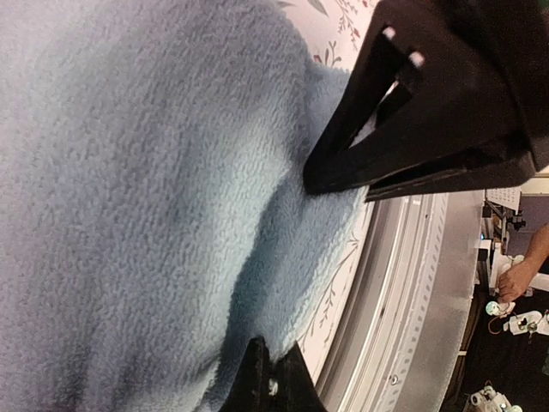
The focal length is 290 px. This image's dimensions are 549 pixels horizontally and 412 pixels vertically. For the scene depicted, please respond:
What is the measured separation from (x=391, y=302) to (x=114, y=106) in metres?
0.217

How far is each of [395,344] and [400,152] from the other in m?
0.204

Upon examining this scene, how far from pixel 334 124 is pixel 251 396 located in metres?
0.092

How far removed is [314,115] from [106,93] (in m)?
0.082

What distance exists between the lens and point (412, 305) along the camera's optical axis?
229mm

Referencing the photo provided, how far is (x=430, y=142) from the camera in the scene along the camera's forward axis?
67mm

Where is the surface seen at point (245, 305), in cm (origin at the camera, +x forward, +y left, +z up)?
(9.2, 0.9, -3.4)

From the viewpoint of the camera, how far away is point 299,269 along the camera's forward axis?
8.8 centimetres

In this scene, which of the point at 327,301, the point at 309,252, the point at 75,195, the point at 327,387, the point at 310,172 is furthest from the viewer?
the point at 327,387

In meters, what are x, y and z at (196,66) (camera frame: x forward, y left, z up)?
(0.082, 0.023, 0.042)

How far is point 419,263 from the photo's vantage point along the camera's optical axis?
24.1 cm

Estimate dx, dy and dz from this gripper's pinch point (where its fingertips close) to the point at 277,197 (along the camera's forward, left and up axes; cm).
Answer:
(0.8, -0.2, 5.3)

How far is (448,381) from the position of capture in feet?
1.539

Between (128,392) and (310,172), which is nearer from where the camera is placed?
(128,392)

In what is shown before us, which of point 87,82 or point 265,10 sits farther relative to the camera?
point 265,10

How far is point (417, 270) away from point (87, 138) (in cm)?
26.0

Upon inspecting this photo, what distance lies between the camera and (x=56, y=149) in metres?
0.056

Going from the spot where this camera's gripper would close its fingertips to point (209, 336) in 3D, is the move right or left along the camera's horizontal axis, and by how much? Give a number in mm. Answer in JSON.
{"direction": "left", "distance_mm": 20}

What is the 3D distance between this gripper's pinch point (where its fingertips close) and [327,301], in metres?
0.059

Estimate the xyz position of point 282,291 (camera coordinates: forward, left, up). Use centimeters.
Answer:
(8.8, -0.3, -2.8)

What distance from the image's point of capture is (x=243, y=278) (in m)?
0.093

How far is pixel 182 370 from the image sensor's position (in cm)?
7.8

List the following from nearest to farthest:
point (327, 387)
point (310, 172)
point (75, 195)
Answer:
1. point (75, 195)
2. point (310, 172)
3. point (327, 387)

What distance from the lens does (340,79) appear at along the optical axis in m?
0.130

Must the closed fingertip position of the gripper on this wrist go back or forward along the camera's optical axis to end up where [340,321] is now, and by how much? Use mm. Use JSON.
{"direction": "forward", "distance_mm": 71}

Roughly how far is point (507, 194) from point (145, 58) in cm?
89.9

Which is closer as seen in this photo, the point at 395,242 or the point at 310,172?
the point at 310,172
